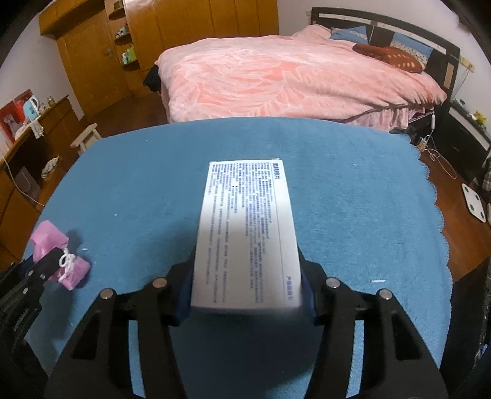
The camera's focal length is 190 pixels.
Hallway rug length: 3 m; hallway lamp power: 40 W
Measure the width of the white printed box at (x=245, y=233) from the image. Roughly is fine. Maybe 5cm.
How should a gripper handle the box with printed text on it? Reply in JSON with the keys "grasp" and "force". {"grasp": "close on two opposite sides", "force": "gentle, to avoid crushing it"}
What's the camera's distance to the white printed box at (x=245, y=233)? Roughly is fine. Maybe 10cm.
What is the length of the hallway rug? 3 m
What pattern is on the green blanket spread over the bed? The cover spread over the bed is pink, not green.
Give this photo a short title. Printed box on a blue-covered table
